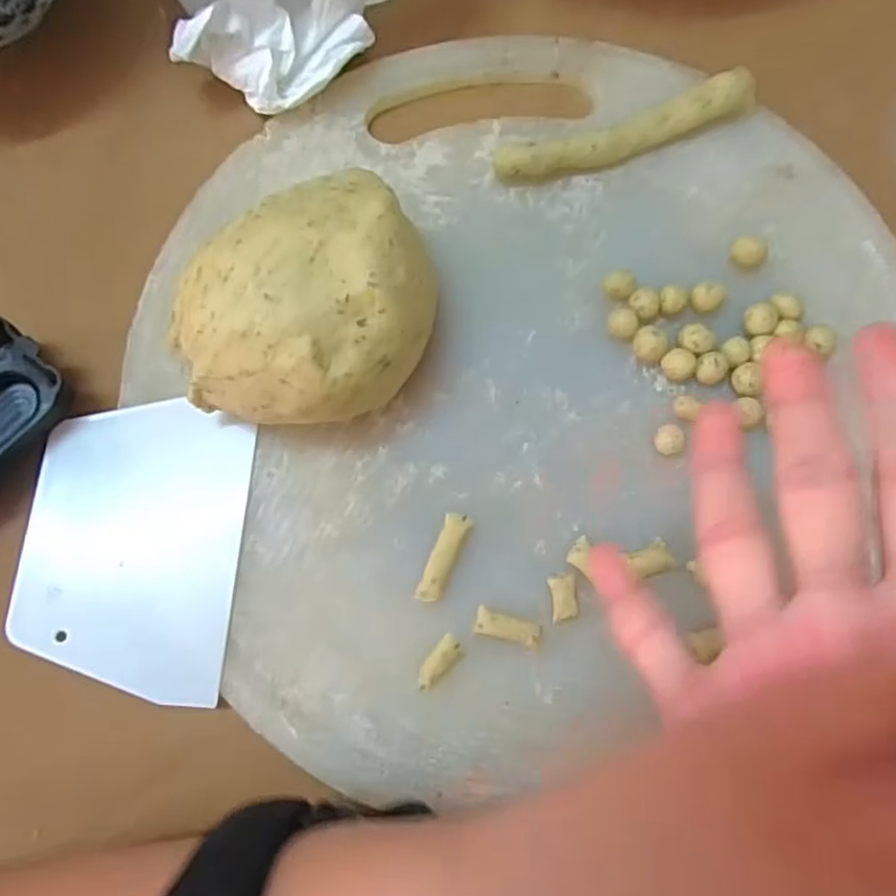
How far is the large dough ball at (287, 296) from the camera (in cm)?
25.7
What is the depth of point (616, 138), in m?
0.298
